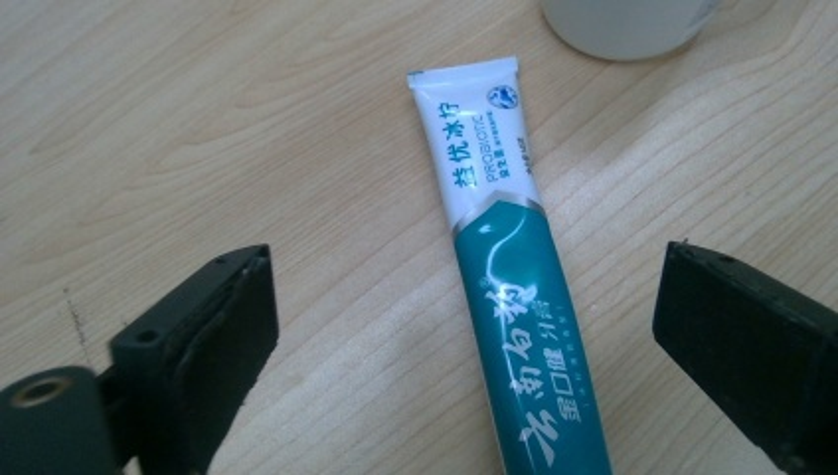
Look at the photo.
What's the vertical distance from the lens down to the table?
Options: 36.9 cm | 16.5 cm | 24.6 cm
16.5 cm

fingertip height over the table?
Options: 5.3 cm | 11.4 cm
5.3 cm

